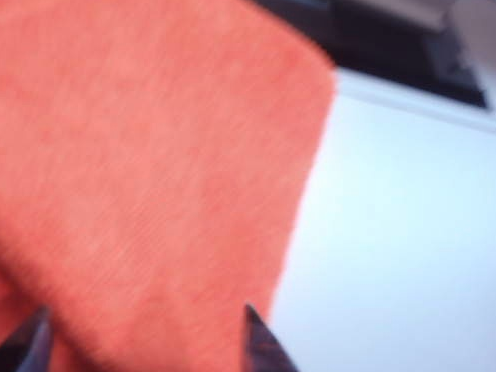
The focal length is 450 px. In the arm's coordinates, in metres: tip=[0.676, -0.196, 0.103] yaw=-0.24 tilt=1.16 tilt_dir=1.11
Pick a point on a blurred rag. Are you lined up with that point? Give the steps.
Blurred rag: at (113, 129)
Where the gripper would land if it went straight down: (99, 346)
Gap right in the image ~ -0.004 m
Gap up in the image ~ 0.068 m
Image right, in the arm's axes = (cos(yaw), sin(yaw)) = (cos(-0.24), sin(-0.24)) = (0.971, -0.238)
Image up, in the arm's axes = (-sin(yaw), cos(yaw)) = (0.238, 0.971)
Move = gap right * image right + gap up * image up = -0.004 * (0.971, -0.238) + 0.068 * (0.238, 0.971) = (0.012, 0.067) m
New position = tip + move = (0.676, -0.196) + (0.012, 0.067) = (0.688, -0.129) m
Distance to move = sqrt(0.012**2 + 0.067**2) = 0.068 m
Lined up (within 0.02 m)? 0.068 >= 0.02, so no
